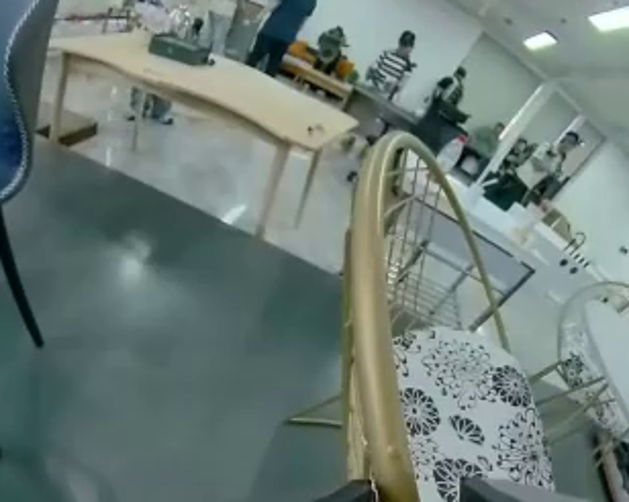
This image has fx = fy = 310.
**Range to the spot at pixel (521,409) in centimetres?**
Approximately 36.5 centimetres.

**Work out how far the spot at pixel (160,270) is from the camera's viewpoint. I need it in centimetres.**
Roughly 105.2 centimetres.

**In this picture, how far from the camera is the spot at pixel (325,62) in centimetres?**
Maybe 476.4 centimetres.

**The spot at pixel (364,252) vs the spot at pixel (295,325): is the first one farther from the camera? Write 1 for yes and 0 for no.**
0

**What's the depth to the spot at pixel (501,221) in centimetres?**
The spot at pixel (501,221) sits about 107.6 centimetres away.

